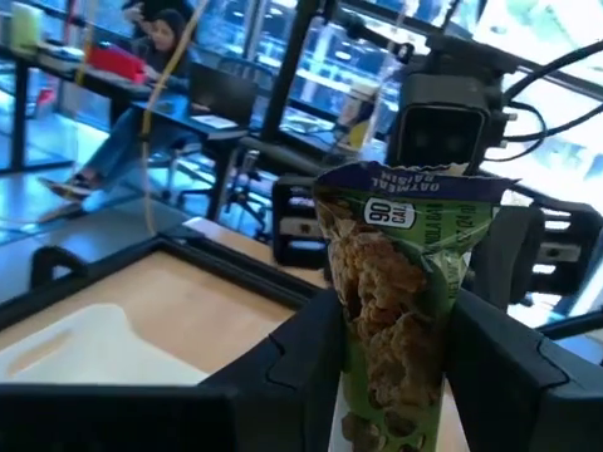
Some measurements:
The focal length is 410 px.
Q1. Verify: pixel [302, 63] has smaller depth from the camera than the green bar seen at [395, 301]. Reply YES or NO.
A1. NO.

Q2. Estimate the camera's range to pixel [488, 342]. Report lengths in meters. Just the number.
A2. 0.069

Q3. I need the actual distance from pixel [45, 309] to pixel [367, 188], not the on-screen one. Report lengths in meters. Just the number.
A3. 0.542

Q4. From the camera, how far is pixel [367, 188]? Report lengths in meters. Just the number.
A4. 0.088

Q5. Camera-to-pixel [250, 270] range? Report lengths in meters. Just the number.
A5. 0.713

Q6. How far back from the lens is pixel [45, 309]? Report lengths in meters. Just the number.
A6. 0.513

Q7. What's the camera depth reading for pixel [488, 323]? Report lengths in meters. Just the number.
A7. 0.075

